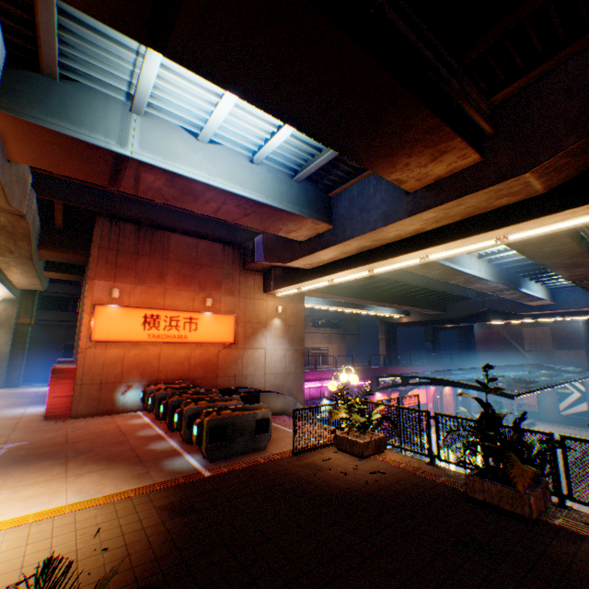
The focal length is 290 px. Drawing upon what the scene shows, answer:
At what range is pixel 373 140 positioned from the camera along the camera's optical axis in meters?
6.89

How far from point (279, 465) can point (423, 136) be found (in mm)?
8560

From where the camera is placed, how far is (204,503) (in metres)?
5.48

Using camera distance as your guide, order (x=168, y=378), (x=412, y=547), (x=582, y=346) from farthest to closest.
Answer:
(x=582, y=346), (x=168, y=378), (x=412, y=547)

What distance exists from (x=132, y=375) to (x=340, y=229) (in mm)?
11345

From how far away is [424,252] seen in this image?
10.4 m

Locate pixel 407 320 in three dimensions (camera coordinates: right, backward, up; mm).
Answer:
(16820, -43938, -3913)

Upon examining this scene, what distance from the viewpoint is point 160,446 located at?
339 inches

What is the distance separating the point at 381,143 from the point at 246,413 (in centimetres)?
784

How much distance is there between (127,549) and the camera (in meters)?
4.23

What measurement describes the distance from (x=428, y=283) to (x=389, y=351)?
764 inches

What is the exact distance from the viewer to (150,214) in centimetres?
1505

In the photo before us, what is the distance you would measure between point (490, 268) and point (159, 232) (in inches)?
866

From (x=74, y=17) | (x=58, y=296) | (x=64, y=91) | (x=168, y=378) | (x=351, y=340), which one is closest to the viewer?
(x=74, y=17)

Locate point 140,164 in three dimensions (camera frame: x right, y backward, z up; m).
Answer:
(-4.11, -7.84, 3.47)

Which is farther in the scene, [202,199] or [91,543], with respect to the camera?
[202,199]

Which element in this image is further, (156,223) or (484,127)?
(156,223)

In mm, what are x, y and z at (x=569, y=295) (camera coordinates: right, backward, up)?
(27824, -29828, -140)

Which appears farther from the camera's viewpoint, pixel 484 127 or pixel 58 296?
pixel 58 296

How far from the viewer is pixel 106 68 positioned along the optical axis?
22.2 ft

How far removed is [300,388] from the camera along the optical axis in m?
19.1

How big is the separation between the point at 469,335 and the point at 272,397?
215 feet

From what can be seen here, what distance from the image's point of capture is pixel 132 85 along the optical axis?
7320 mm
